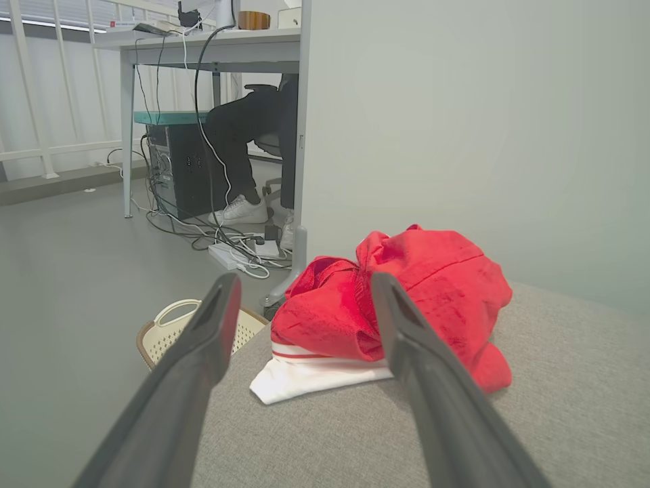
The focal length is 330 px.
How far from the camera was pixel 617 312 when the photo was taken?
43.1 centimetres

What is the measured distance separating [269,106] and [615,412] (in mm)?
1656

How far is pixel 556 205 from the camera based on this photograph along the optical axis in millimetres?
705

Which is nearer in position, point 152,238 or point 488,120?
point 488,120

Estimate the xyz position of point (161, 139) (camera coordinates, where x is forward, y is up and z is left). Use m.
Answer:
(1.526, 0.484, 0.755)

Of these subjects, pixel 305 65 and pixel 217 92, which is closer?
pixel 305 65

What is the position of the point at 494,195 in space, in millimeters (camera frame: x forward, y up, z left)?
(757, 108, -379)

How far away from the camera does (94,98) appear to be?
6.887 ft

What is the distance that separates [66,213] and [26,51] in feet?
2.805

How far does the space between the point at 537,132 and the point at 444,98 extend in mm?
200

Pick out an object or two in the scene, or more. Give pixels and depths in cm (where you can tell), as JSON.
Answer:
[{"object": "red-and-white label", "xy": [125, 24]}, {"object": "pale desk", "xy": [259, 38], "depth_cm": 93.4}]

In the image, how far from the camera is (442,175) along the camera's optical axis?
2.616 feet

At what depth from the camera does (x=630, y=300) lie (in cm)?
68.8

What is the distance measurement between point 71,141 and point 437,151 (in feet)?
7.605

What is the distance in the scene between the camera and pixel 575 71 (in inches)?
24.54

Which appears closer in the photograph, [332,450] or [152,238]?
[332,450]

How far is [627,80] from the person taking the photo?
59.2cm

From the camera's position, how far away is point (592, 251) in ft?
2.287
